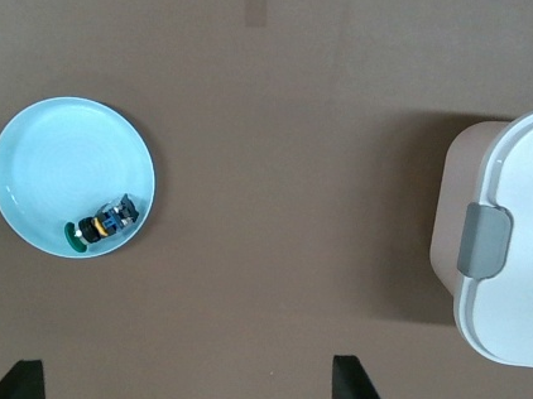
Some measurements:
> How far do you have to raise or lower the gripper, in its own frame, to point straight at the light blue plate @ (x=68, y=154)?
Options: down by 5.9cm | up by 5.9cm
up by 5.9cm
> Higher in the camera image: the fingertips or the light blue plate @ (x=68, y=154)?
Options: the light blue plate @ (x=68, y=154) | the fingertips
the light blue plate @ (x=68, y=154)
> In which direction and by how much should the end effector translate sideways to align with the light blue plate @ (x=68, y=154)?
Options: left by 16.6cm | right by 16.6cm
left by 16.6cm
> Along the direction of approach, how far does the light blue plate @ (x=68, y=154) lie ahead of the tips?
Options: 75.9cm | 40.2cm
40.2cm
